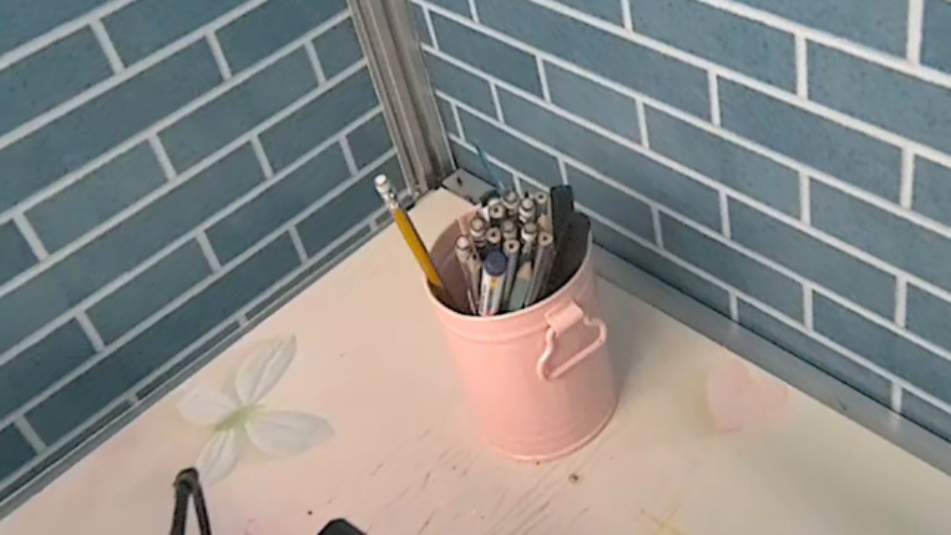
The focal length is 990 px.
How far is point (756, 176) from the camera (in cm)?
57.6
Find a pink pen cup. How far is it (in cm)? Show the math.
Position in the image: (527, 359)
Edges: (464, 390), (605, 341)
Size in pixels = √((605 − 464)² + (390 − 341)²) = 149 px
Actual size ≈ 8.3 cm
Distance from the camera = focal length × actual size ÷ size in pixels = 990 × 8.3 ÷ 149 = 55.1 cm
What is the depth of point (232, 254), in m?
0.750
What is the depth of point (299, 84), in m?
0.745
